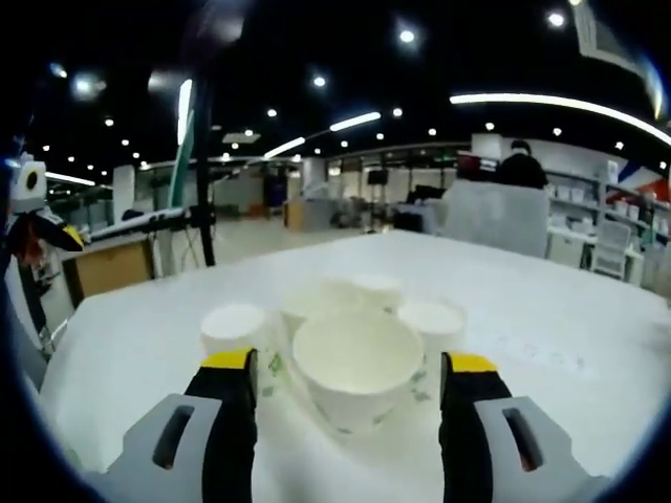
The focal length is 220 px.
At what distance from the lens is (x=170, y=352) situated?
7.28 inches

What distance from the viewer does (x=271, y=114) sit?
369.3cm

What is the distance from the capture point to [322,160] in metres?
5.63

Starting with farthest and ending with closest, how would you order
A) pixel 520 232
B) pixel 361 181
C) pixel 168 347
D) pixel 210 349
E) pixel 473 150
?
1. pixel 361 181
2. pixel 473 150
3. pixel 520 232
4. pixel 168 347
5. pixel 210 349

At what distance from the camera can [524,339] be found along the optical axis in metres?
0.21

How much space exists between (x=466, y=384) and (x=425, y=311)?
86 millimetres

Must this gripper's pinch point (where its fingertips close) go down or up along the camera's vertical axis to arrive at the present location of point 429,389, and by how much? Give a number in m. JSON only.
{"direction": "down", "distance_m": 0.044}

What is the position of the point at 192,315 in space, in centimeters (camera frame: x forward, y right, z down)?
(27.1, -23.4, 9.3)

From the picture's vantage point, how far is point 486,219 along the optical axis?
0.75 metres

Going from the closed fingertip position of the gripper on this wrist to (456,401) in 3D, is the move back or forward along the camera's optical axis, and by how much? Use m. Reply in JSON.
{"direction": "back", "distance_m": 0.070}

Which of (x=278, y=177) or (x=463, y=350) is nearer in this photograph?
(x=463, y=350)

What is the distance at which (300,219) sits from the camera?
5293 millimetres

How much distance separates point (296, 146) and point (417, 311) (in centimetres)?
630.5

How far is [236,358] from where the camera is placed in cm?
8.9

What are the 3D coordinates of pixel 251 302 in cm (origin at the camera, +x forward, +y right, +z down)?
(33.1, -15.3, 7.6)

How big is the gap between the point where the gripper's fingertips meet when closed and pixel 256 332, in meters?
0.07

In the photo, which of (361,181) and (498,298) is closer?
(498,298)

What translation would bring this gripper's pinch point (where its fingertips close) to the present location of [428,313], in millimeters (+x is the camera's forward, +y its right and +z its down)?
(20, 48, -13)

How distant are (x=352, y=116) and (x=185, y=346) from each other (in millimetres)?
5090

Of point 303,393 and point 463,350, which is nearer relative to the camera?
point 303,393

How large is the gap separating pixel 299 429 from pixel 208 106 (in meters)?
0.74

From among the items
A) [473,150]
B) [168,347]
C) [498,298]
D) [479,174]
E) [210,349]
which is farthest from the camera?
[473,150]

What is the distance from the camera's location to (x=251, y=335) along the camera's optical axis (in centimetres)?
12.6

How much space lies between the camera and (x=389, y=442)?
117 millimetres

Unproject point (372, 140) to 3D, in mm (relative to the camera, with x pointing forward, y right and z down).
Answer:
(5410, 722, -3083)

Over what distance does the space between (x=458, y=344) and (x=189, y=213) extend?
65.3cm

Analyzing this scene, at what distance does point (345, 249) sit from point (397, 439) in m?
0.57
